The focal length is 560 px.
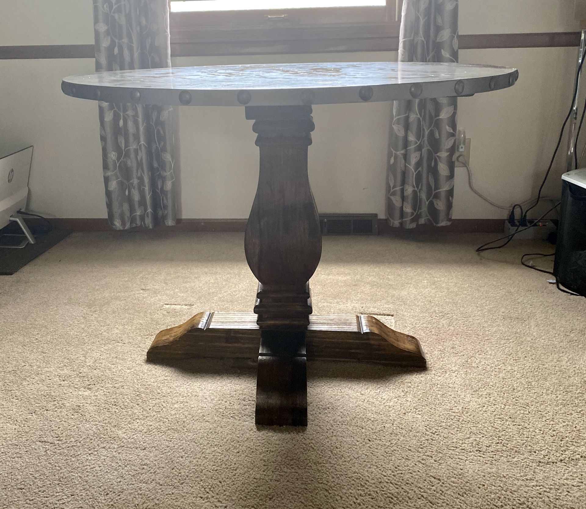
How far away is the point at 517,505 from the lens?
3.55ft

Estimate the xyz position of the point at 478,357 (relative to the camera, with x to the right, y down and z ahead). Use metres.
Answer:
(0.54, 0.30, 1.63)

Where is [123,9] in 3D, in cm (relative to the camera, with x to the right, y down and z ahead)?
(-77, -111, 252)

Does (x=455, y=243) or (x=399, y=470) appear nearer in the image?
(x=399, y=470)

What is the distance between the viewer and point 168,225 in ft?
9.06

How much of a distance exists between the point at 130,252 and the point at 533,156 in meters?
1.98

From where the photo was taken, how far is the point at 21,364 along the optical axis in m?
1.62

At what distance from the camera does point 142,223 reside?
277cm

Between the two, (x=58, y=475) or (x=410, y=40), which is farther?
(x=410, y=40)

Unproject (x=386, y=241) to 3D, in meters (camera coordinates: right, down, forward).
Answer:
(0.45, -0.06, 2.71)

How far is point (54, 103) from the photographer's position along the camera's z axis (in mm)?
2801

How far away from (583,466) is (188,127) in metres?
2.23

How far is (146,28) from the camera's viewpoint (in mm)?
2561

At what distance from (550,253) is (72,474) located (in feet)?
7.01

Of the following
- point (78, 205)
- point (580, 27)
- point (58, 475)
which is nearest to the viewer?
point (58, 475)

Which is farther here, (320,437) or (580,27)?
(580,27)

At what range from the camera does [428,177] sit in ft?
8.63

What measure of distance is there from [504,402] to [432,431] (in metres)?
0.24

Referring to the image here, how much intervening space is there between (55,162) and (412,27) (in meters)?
1.88

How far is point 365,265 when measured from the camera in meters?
2.40

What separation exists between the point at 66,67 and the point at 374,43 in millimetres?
1497

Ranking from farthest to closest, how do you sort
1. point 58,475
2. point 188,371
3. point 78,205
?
point 78,205 → point 188,371 → point 58,475

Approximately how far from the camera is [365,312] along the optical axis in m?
1.95
